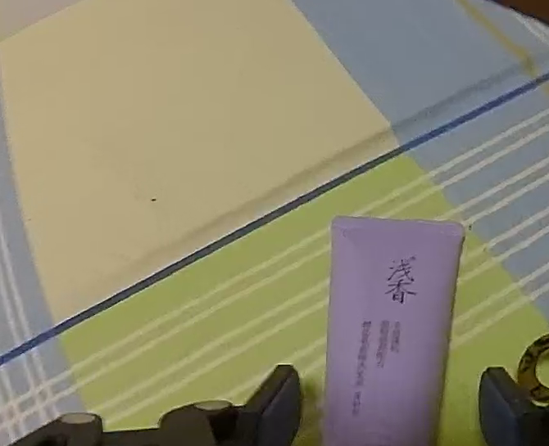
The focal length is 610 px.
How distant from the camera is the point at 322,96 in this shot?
243 mm

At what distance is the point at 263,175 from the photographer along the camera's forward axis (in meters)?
0.227

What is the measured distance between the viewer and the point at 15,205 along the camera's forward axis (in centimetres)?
23.7

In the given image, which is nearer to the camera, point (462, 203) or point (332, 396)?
point (332, 396)

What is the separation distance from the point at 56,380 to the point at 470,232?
0.153m

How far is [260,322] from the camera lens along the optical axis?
198 millimetres

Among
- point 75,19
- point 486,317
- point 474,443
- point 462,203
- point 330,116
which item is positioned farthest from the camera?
point 75,19

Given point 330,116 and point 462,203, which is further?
point 330,116

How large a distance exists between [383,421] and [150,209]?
11.8cm

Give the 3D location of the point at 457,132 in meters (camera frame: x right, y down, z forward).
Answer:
(0.070, -0.036, 0.226)

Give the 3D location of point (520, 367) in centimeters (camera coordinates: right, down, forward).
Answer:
(7.3, 4.4, 16.9)

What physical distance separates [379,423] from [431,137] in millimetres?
116

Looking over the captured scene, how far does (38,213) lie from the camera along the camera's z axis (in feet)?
0.764

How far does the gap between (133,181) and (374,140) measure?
95 mm

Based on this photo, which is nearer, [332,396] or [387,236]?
[332,396]

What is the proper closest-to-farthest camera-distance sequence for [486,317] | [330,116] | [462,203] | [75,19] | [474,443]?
[474,443] < [486,317] < [462,203] < [330,116] < [75,19]

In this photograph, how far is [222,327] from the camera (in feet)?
0.653

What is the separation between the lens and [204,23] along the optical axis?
10.86 inches

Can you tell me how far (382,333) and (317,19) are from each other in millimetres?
157

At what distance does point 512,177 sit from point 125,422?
16.1 centimetres

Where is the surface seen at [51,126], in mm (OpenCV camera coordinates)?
(-100, -42, 256)

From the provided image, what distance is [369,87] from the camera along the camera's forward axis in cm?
24.3

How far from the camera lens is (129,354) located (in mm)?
199
